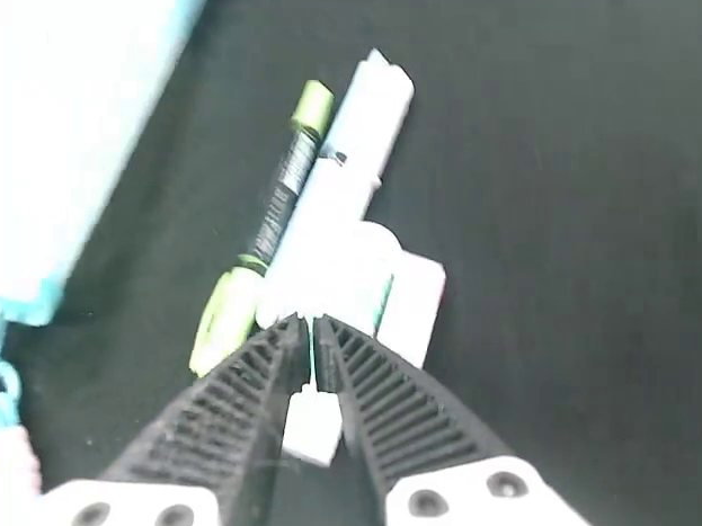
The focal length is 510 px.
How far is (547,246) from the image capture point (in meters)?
0.214

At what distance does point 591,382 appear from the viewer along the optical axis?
0.629 ft

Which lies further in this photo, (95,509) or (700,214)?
(700,214)

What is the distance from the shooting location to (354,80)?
9.13 inches

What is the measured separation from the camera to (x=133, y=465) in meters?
0.082

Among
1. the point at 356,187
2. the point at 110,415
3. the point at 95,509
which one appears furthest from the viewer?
the point at 356,187

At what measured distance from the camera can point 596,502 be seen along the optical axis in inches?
6.83

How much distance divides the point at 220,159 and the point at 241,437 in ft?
0.488

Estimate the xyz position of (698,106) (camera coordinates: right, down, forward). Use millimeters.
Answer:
(174, -78, 255)

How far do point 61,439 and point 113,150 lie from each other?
0.366ft

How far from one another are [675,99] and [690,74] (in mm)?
23

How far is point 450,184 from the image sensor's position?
8.73 inches

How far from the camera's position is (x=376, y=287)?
0.610 ft

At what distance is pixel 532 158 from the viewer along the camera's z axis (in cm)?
23.2

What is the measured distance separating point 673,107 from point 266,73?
0.656ft

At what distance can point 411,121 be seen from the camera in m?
0.234

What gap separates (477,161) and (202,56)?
5.34 inches

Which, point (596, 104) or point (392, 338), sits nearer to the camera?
point (392, 338)

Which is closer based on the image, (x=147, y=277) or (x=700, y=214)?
(x=147, y=277)

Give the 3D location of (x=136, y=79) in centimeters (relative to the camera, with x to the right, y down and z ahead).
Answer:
(-9.3, -8.0, 22.2)

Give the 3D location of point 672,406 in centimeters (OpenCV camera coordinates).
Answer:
(11.9, 5.3, 19.2)

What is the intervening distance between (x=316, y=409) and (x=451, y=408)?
0.076 m

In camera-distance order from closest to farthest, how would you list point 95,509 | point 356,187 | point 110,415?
point 95,509
point 110,415
point 356,187
